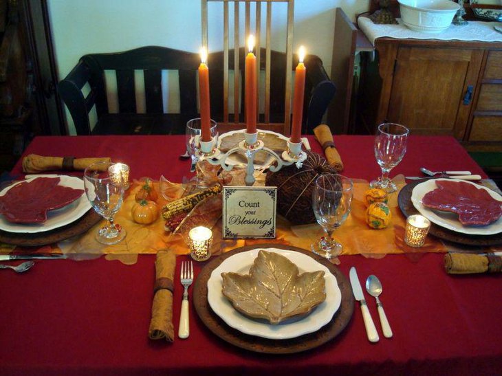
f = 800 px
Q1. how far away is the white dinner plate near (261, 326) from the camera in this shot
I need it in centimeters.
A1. ~165.6 centimeters

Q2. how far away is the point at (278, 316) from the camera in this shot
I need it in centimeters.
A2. ~166.8 centimeters

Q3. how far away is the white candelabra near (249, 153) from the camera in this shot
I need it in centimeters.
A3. ~190.8 centimeters

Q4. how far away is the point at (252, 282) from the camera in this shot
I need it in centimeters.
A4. ~174.8 centimeters

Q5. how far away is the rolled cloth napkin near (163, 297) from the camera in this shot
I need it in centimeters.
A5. ~172.8 centimeters

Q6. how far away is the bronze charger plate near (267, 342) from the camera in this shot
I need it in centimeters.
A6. ~163.9 centimeters

